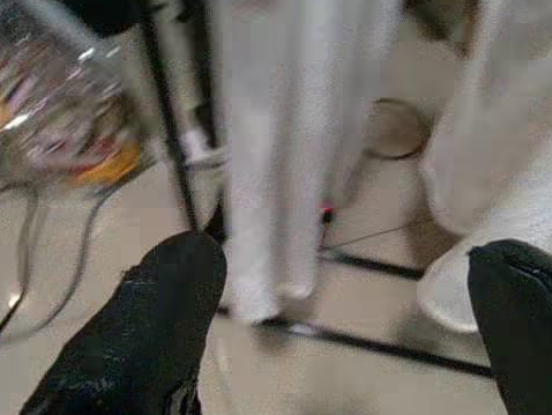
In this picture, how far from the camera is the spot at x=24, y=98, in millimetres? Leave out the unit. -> 834
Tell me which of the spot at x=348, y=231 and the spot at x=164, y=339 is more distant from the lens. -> spot at x=348, y=231
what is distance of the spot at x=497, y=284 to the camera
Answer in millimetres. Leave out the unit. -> 86
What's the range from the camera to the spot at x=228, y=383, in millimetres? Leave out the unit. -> 697
